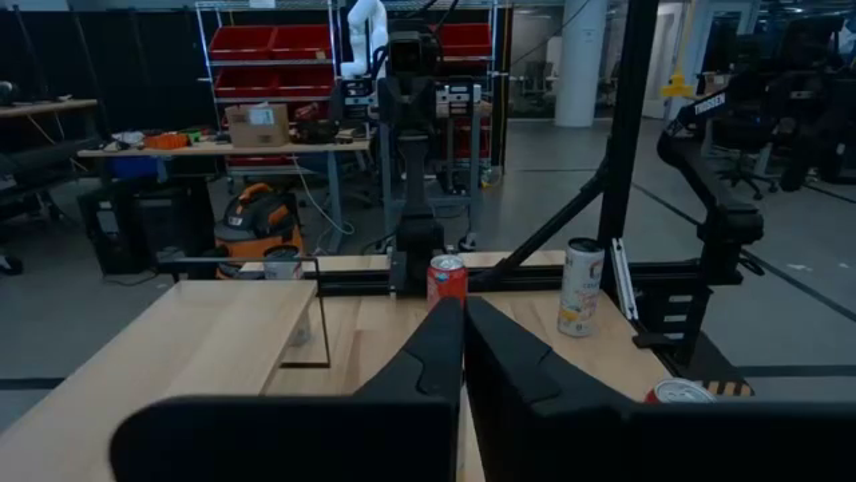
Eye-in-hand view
The width across the slim can at pixel (x=583, y=255) works out to 5.4 centimetres.
Judging from the image, the slim can at pixel (x=583, y=255) is about 15.8 centimetres long.
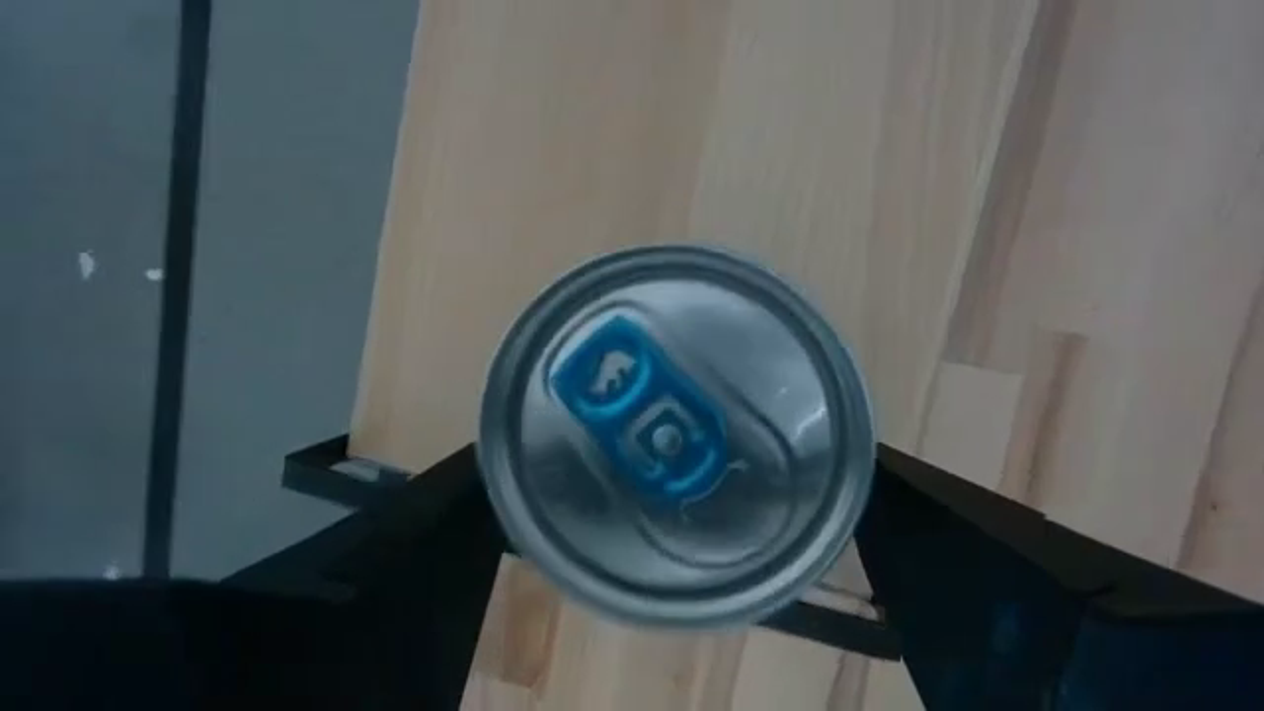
The width across the blue-topped can at pixel (x=678, y=423) works out to 5.3 centimetres.
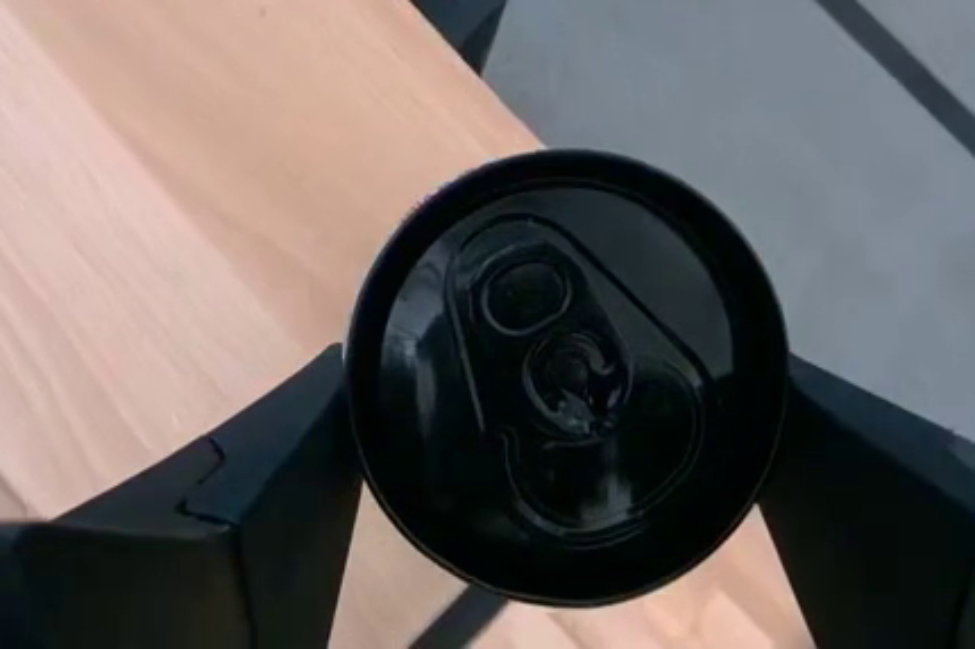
The width across the black lid at pixel (x=567, y=352) works out to 5.4 centimetres.
